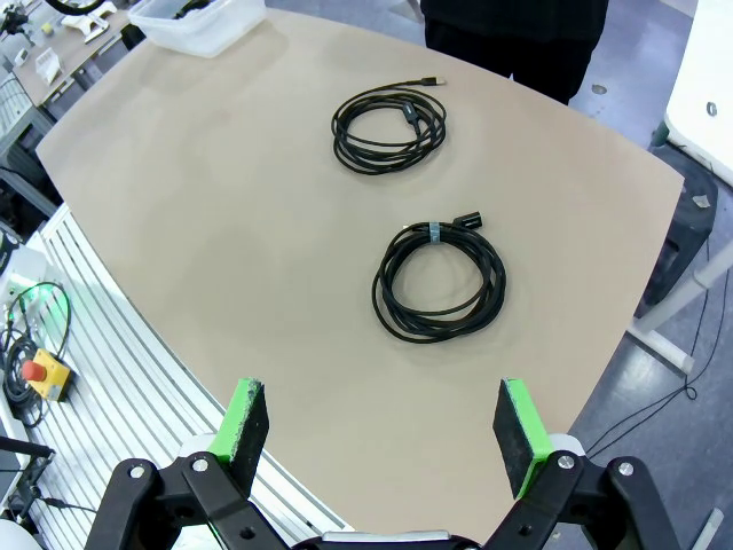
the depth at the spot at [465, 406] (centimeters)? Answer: Close to 39.1cm.
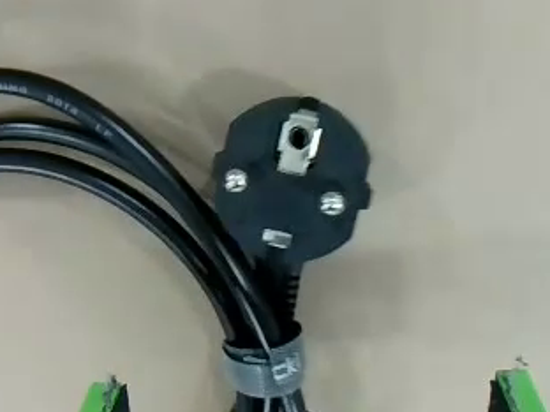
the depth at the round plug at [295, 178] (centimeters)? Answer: Close to 13.5cm.
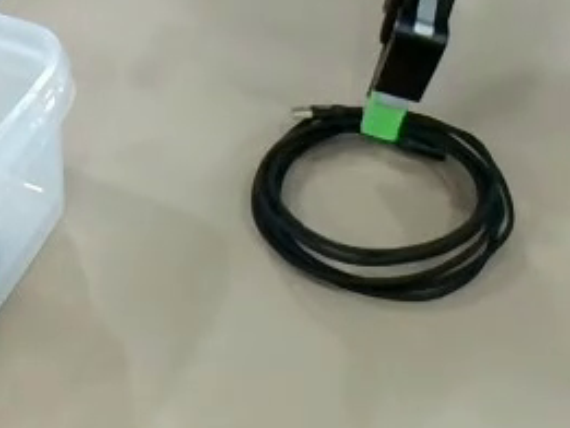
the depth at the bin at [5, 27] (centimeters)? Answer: Close to 40.0cm.
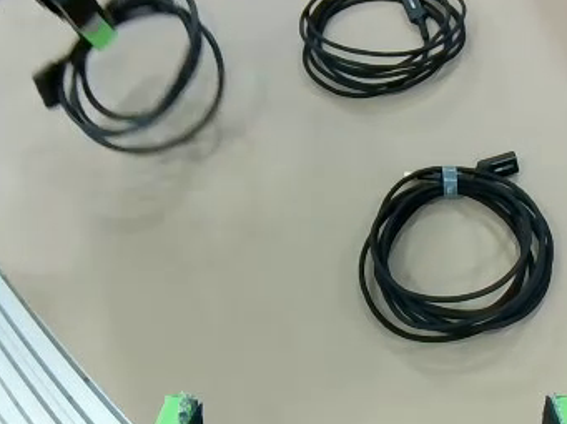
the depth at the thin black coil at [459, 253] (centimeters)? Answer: Close to 43.3cm.
